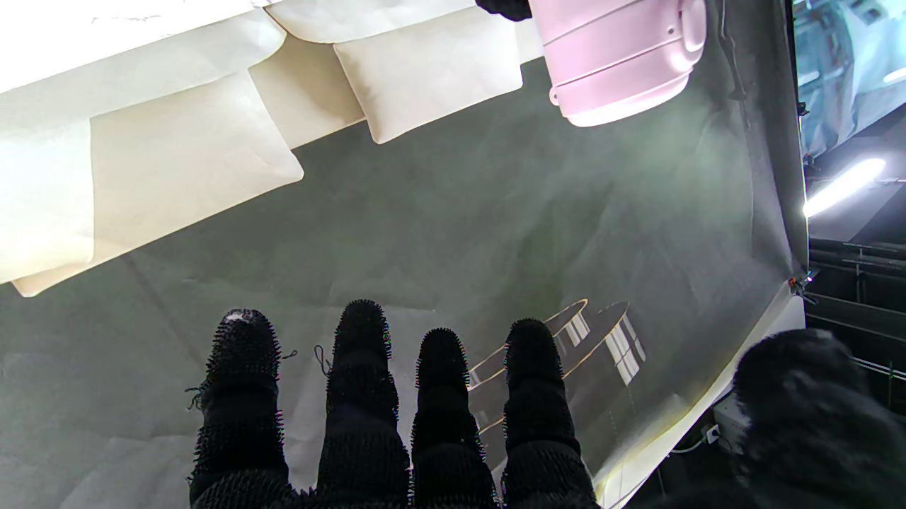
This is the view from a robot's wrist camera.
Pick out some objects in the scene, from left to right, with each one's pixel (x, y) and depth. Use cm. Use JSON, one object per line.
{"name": "white cushion", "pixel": [47, 219], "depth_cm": 40.4}
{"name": "white cushion", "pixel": [161, 167], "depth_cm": 45.9}
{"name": "white cushion", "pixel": [204, 54], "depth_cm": 46.2}
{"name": "white cushion", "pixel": [304, 88], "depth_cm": 53.7}
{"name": "white cushion", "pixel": [403, 80], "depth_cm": 60.2}
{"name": "white cushion", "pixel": [528, 37], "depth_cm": 68.5}
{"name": "tube light", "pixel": [865, 172], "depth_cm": 299.6}

